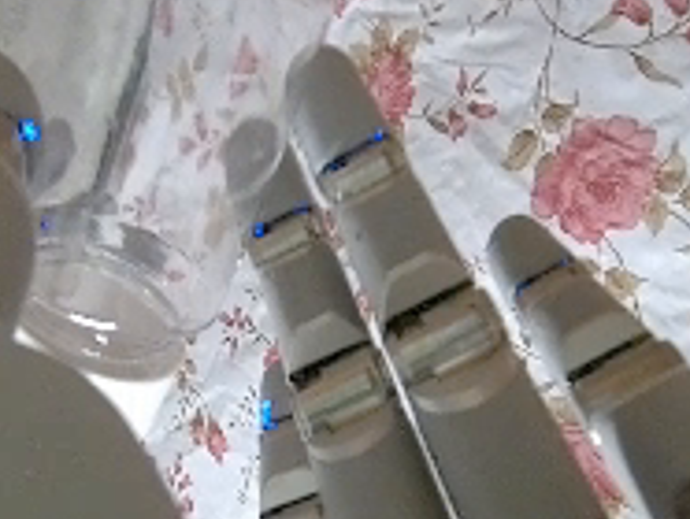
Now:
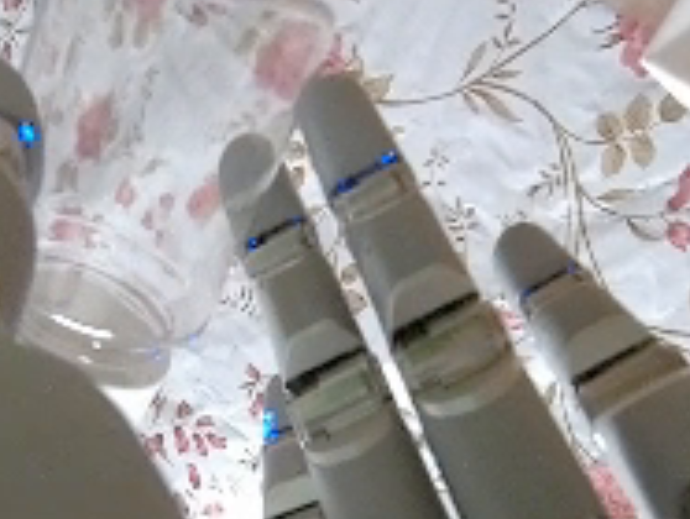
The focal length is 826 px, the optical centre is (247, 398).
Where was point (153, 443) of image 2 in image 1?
out of view
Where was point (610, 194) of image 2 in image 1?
out of view
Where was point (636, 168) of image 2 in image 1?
out of view
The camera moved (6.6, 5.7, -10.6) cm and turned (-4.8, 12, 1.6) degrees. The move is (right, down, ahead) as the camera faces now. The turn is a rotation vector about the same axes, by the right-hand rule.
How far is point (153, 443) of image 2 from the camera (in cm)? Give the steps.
Same point in image 1: out of view, so can't triangulate
Depth by eye ≈ 82.4 cm
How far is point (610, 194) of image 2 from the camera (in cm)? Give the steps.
Same point in image 1: out of view, so can't triangulate
Depth by eye ≈ 58.1 cm
